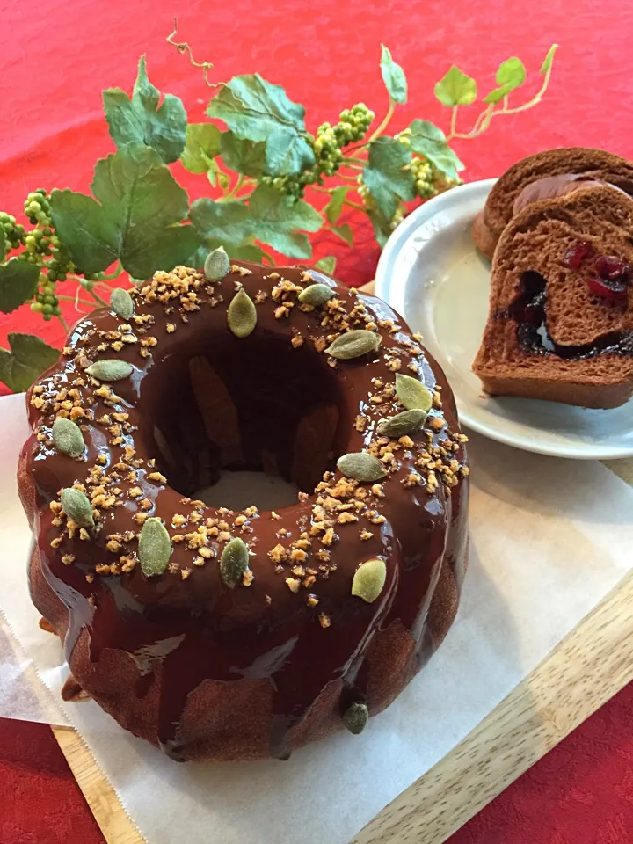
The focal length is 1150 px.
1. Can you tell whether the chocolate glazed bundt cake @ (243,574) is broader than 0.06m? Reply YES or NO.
YES
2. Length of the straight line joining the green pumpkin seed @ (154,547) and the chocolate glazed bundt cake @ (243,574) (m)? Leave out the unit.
0.026
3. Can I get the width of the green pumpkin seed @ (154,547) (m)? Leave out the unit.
0.009
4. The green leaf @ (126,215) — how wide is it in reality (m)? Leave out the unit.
0.046
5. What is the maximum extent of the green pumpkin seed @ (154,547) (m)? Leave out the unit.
0.017
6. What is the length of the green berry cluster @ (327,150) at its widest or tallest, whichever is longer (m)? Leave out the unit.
0.047
